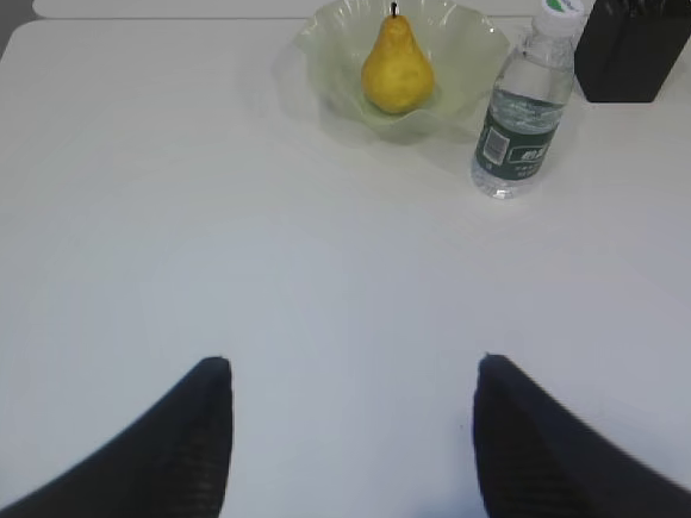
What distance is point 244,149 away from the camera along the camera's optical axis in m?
0.574

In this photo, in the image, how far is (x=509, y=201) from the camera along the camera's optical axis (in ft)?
1.786

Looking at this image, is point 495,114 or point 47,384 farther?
point 495,114

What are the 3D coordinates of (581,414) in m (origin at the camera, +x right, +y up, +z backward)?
(0.168, -0.111, -0.425)

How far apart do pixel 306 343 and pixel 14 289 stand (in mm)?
237

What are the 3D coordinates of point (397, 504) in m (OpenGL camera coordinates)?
(0.033, -0.158, -0.384)

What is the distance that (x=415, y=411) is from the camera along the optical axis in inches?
16.58

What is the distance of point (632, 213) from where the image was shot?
54.2cm

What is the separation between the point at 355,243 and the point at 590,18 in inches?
14.46

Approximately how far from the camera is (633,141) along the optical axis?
601mm

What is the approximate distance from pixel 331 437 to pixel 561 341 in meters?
0.194

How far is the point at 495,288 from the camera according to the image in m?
0.486

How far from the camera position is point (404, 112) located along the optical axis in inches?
23.65

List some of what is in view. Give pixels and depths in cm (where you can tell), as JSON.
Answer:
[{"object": "black pen holder", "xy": [636, 38], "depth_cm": 56.9}, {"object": "ruffled green plate", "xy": [324, 49], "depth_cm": 61.9}, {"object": "water bottle", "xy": [523, 103]}, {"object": "yellow pear", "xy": [398, 68], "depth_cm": 56.5}]

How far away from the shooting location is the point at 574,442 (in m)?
0.086

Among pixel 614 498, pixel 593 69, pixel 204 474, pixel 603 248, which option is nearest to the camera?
pixel 614 498

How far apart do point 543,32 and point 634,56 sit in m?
0.211

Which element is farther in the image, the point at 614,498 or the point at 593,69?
the point at 593,69
